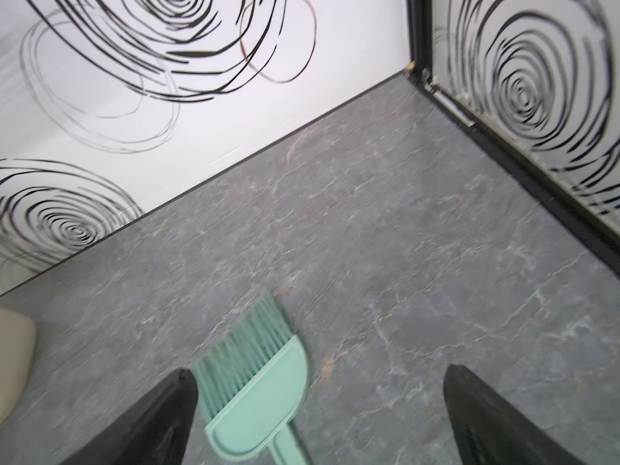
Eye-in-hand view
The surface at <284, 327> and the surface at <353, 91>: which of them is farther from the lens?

the surface at <353, 91>

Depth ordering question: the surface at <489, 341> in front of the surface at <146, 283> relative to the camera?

yes

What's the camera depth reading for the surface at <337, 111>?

around 46 centimetres

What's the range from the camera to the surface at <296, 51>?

around 42 centimetres

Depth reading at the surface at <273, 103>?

around 47 centimetres

